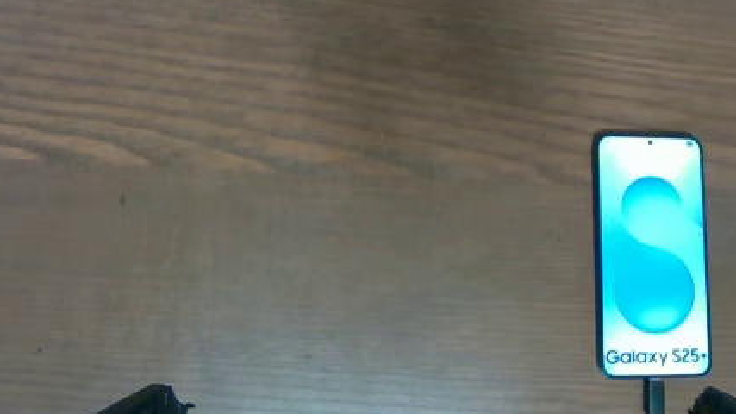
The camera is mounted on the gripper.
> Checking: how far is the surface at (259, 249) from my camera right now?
34.9 cm.
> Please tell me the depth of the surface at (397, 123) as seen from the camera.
36.0 cm.
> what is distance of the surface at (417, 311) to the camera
34.4 cm.
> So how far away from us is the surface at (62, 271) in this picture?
34.6 cm.
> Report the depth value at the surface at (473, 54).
36.7 cm.
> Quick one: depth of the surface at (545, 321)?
34.3 cm.
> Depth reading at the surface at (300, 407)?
33.6 cm.
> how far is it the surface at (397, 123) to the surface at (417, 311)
11.9 cm.
